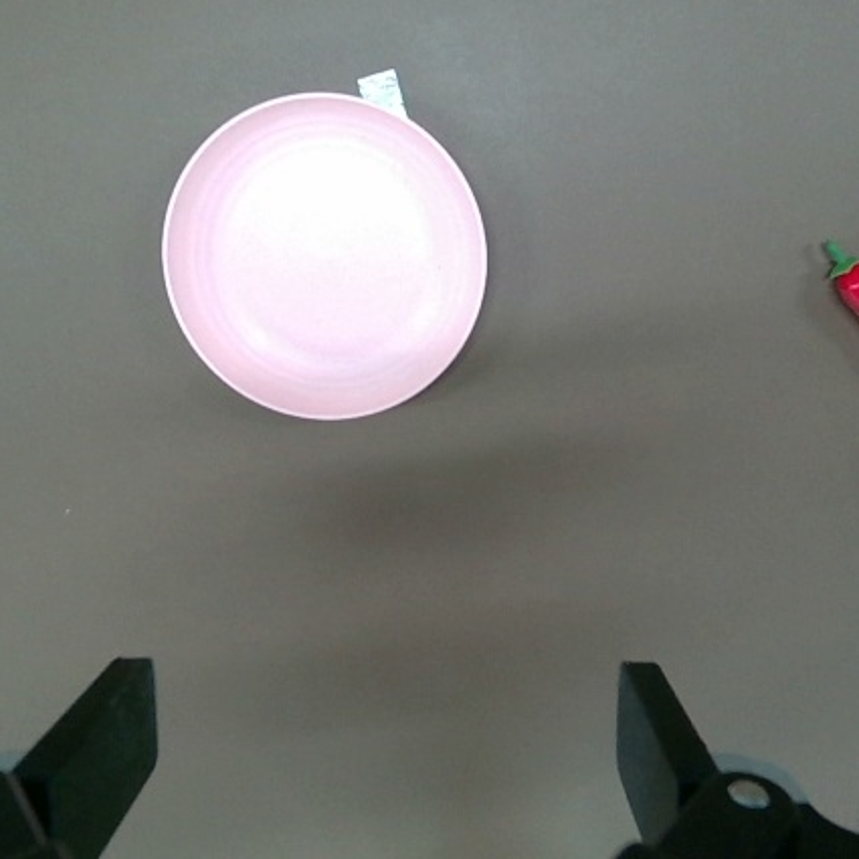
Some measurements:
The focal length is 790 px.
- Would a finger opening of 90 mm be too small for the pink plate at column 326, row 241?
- Yes.
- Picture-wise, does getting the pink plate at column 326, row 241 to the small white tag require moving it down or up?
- Up.
